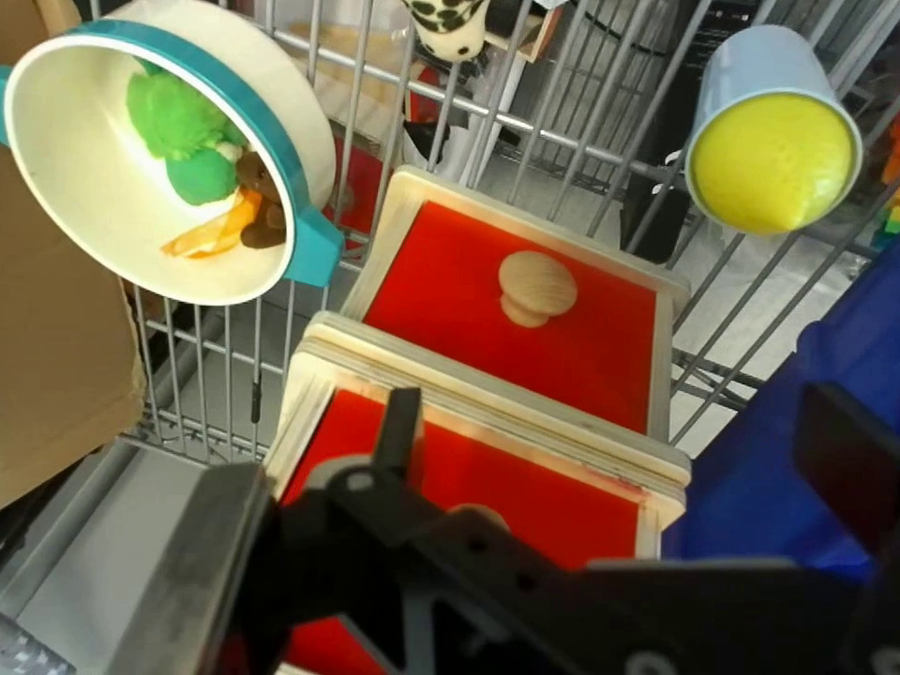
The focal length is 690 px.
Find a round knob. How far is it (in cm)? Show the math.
Pixel: (537, 282)
Opposite edges: (535, 251), (541, 325)
Apparent span = √((541 − 535)² + (325 − 251)²) = 74 px
Physical span ≈ 3.0 cm
Distance from the camera = focal length × physical span / apparent span = 690 × 3.0 / 74 = 28.0 cm
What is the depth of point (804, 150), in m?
0.19
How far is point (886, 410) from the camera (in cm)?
21.4
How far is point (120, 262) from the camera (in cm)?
31.7
